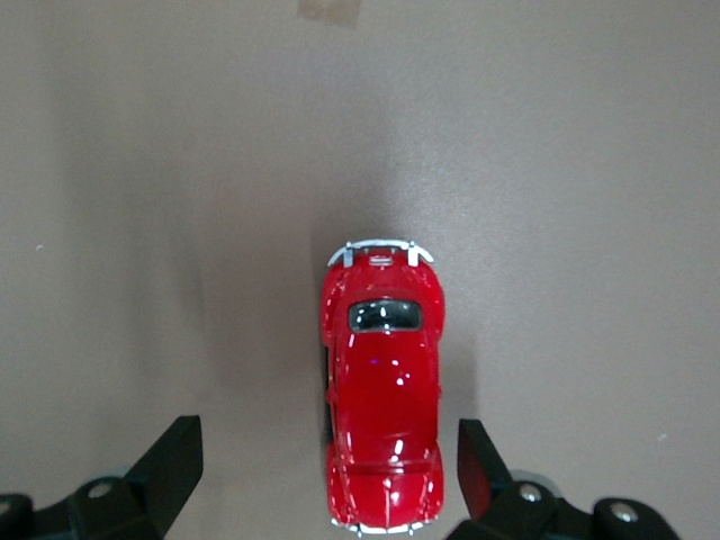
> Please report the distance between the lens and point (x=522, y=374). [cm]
18.1 centimeters
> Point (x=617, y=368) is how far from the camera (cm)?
18.3 centimeters
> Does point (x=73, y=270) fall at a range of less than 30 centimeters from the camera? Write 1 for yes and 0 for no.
1
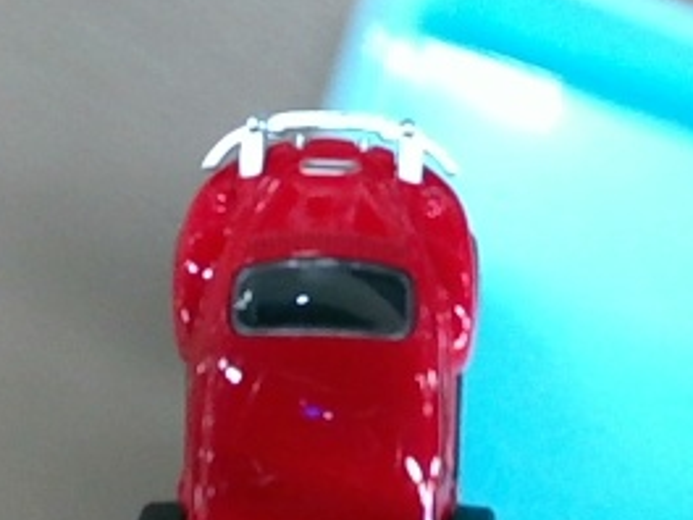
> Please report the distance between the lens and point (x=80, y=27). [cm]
32.9 centimeters
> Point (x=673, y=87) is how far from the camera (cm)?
29.0 centimeters
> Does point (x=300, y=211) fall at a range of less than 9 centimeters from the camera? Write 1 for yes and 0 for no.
0
